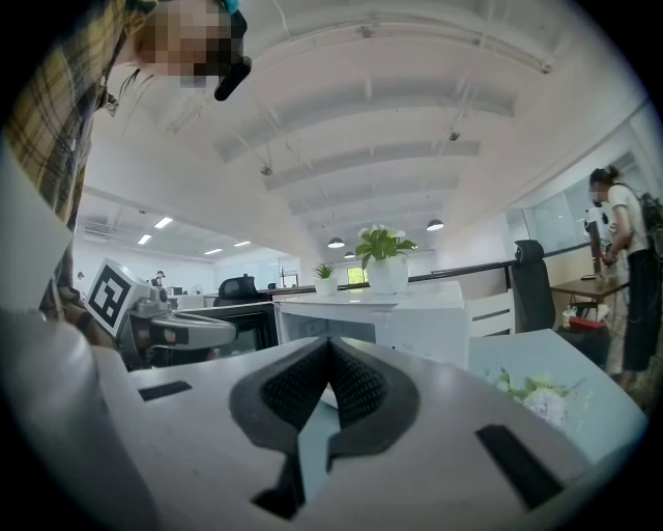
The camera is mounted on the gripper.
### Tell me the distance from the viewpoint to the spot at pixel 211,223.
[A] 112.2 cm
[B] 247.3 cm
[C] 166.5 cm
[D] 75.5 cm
[B]

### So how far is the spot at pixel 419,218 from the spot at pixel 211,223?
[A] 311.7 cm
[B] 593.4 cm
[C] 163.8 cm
[B]

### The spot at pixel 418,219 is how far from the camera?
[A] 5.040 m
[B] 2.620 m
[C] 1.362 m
[A]

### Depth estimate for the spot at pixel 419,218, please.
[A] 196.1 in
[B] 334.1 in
[A]

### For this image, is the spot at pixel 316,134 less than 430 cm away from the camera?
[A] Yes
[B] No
[A]

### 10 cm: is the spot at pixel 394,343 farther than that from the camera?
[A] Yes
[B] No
[A]

